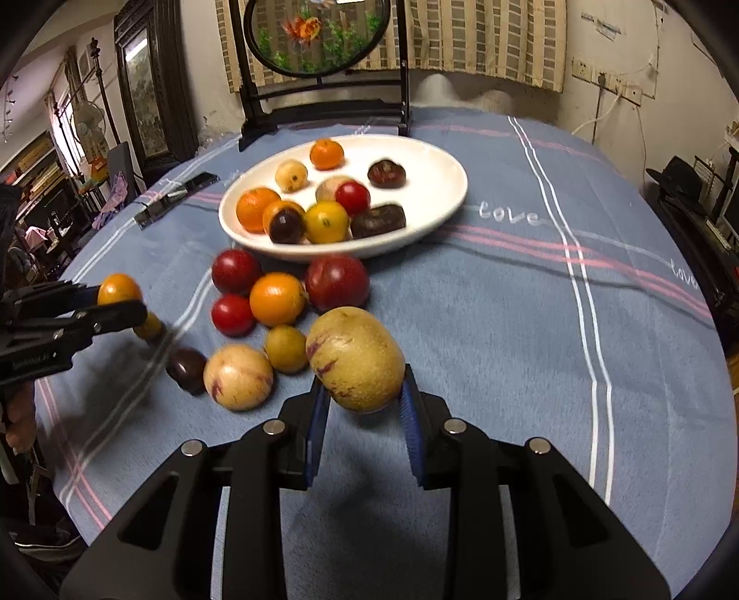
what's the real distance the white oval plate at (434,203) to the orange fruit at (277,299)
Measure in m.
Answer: Around 0.174 meters.
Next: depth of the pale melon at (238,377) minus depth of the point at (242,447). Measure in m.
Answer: Around 0.069 meters.
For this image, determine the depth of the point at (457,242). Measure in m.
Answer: Around 0.226 meters.
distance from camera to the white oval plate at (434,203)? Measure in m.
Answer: Around 0.255 meters.
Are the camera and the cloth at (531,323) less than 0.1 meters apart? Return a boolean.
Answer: False
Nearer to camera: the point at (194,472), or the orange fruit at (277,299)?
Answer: The point at (194,472).
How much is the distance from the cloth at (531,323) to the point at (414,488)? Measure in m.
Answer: Around 0.127 meters.
